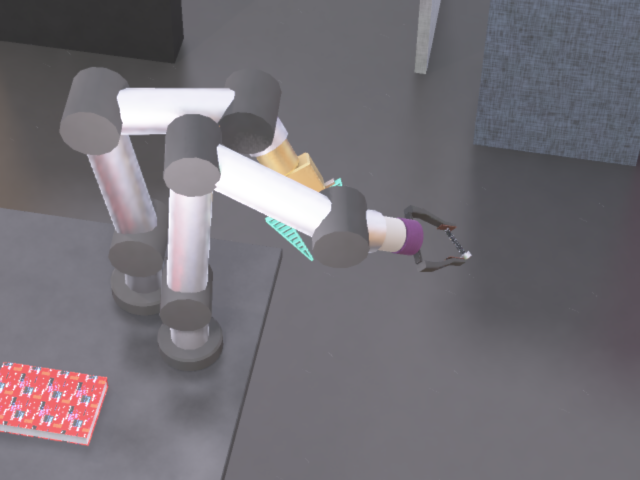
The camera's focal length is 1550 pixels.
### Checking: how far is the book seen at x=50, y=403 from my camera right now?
about 2.77 metres

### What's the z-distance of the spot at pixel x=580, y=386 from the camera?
about 3.86 metres

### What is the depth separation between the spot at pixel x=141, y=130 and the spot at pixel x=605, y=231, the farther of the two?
about 1.57 metres

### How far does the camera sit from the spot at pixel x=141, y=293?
about 2.93 metres

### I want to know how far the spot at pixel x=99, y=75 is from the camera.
about 2.62 metres

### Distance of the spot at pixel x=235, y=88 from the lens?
about 2.69 metres

